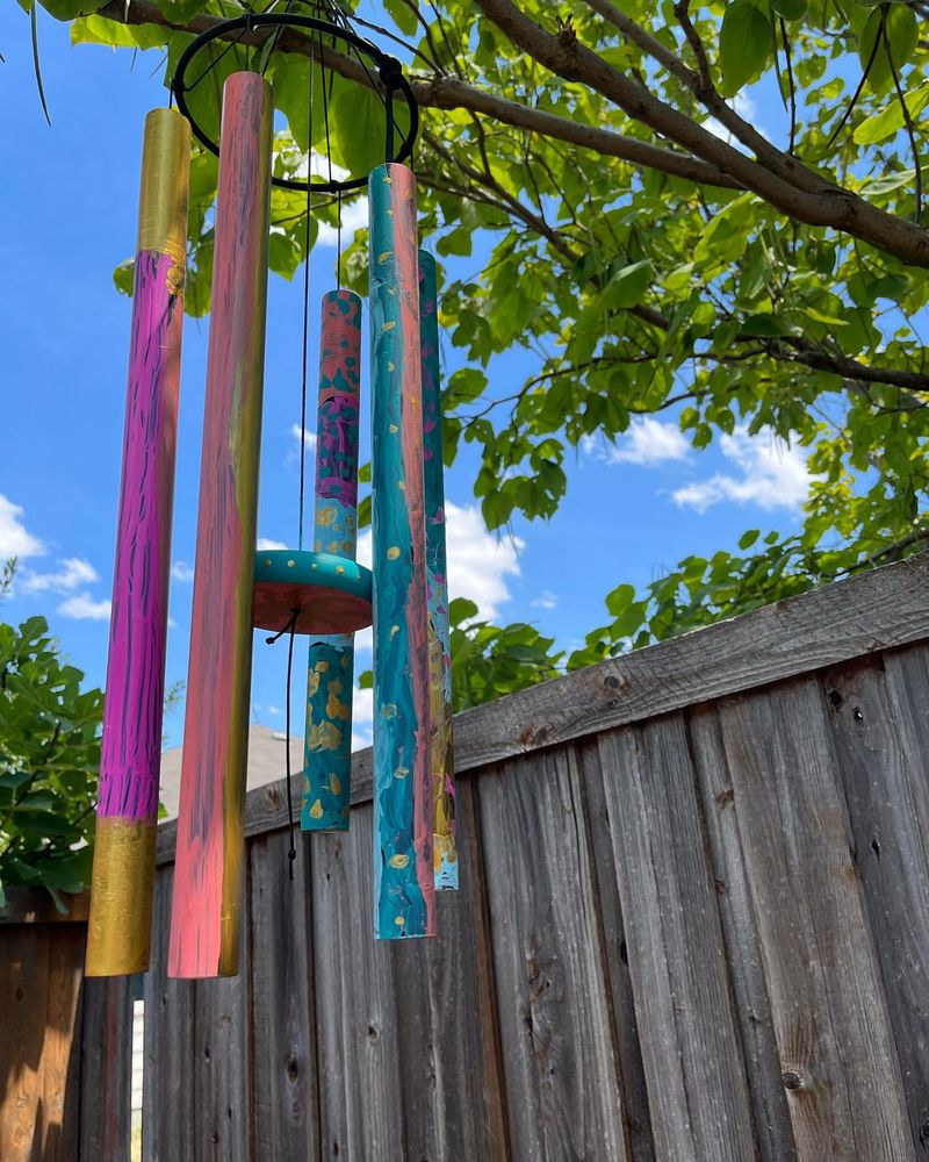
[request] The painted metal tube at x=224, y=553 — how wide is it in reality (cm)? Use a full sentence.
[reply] To fit around the painted metal tube at x=224, y=553, the fingers should spread 2.4 cm.
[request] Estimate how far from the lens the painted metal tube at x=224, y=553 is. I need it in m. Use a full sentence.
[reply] From the viewpoint of this photo, the painted metal tube at x=224, y=553 is 0.668 m away.
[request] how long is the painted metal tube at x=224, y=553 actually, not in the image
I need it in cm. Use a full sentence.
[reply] The estimated length of the painted metal tube at x=224, y=553 is 39.2 cm.
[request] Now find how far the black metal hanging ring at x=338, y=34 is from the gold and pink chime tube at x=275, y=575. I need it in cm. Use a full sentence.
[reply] The black metal hanging ring at x=338, y=34 lies at a distance from the gold and pink chime tube at x=275, y=575 of about 32.4 cm.
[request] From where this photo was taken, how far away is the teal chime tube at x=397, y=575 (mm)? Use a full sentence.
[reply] The estimated depth of the teal chime tube at x=397, y=575 from the camera is 706 mm.
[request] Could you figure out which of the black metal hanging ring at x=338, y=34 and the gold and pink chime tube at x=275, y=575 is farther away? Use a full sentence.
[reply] Between the black metal hanging ring at x=338, y=34 and the gold and pink chime tube at x=275, y=575, the object deeper in the scene is the black metal hanging ring.
